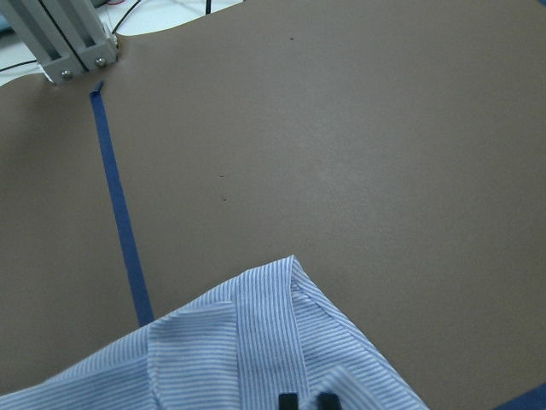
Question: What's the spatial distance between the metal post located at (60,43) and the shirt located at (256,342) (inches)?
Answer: 11.8

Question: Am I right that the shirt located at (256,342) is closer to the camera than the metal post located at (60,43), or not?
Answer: yes

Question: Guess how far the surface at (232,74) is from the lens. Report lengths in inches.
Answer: 13.7

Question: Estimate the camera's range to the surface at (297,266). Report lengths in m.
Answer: 0.247

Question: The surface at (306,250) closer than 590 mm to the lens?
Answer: yes

